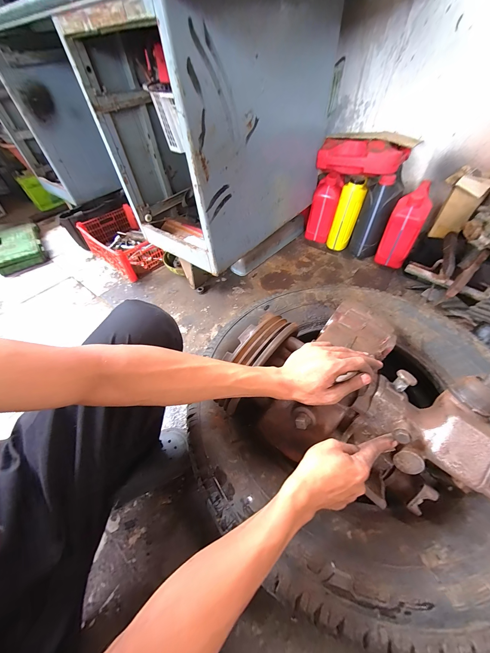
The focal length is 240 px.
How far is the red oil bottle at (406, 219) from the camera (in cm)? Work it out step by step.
Edges: (426, 180), (384, 266)
Real size ~ 38.1 cm
Apparent size = sqrt((426 - 384)**2 + (266 - 180)**2) = 96 px
Distance = focal length * real size / apparent size = 240 * 38.1 / 96 = 95.2 cm
